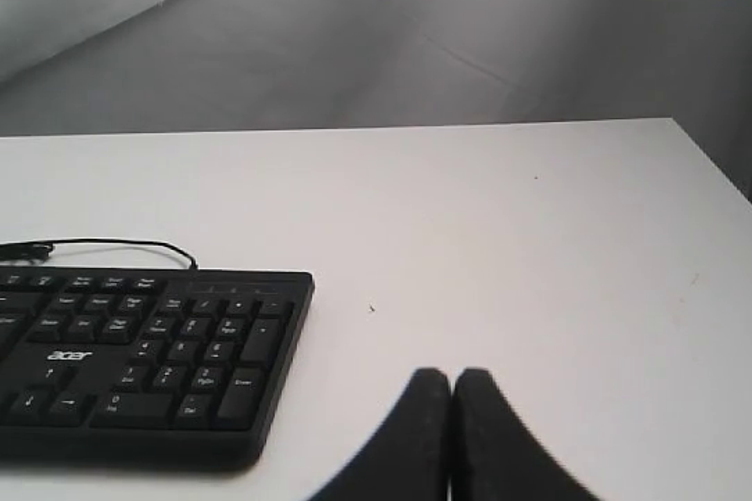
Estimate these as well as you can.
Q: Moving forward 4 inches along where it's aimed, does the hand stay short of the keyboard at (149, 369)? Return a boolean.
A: True
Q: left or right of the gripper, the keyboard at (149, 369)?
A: Left
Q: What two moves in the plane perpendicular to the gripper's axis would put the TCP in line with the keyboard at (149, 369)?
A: Left 5.9 inches and down 4.0 inches
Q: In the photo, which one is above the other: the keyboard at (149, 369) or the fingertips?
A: The keyboard at (149, 369)
